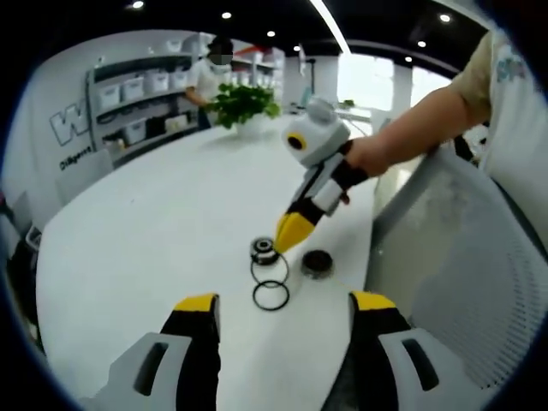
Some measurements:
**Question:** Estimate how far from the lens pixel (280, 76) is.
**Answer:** 377 centimeters

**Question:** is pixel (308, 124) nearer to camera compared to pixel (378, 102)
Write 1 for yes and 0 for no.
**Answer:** 1

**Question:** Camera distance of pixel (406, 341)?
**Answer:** 5 centimeters

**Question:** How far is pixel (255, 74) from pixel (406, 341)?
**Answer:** 389 centimeters

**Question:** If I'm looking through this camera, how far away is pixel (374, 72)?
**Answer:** 350 centimeters

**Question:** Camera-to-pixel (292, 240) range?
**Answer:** 19 centimeters

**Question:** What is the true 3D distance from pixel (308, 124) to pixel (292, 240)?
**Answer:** 14 centimeters

